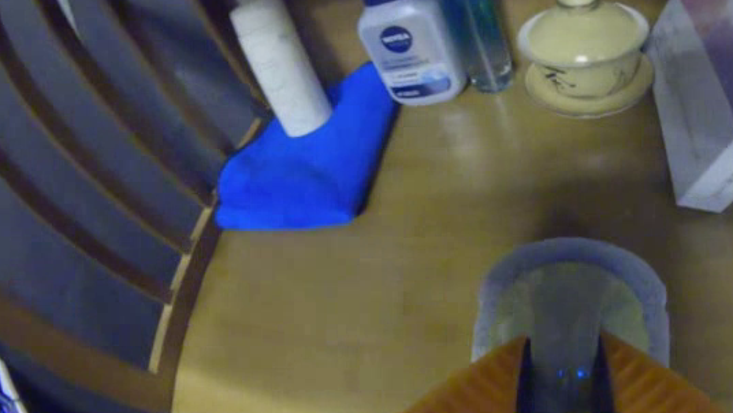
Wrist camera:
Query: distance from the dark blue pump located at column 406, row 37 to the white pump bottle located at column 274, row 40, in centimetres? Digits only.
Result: 10.9
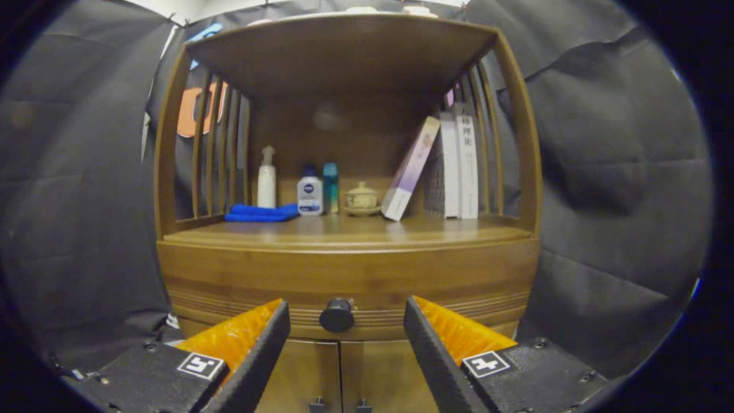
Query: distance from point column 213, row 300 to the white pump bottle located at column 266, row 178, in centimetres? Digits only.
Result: 38.2
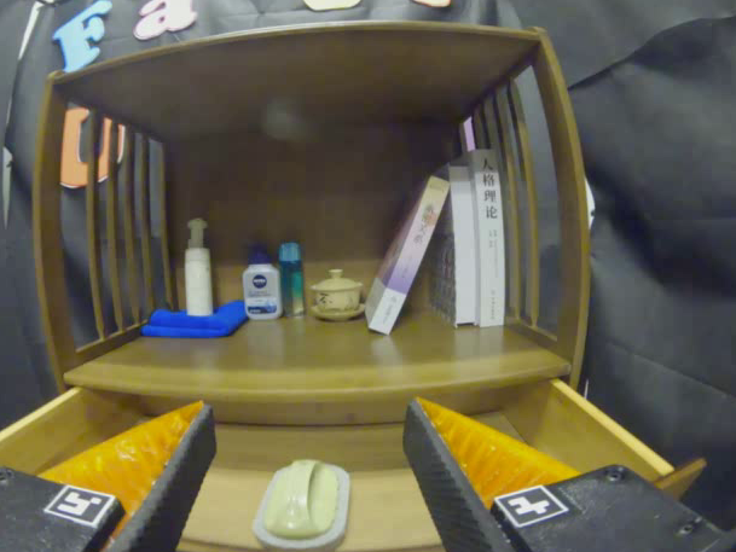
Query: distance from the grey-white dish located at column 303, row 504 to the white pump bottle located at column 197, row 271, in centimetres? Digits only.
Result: 47.4
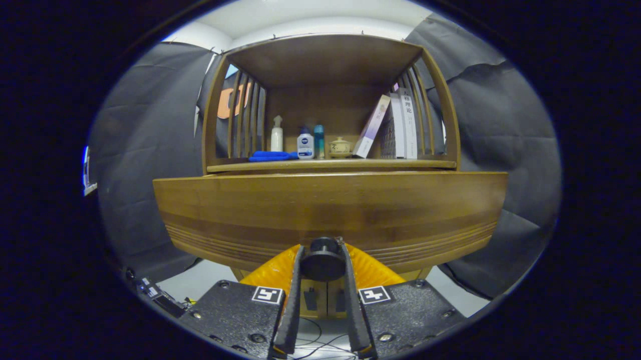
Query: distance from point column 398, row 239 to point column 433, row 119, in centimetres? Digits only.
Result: 105.9
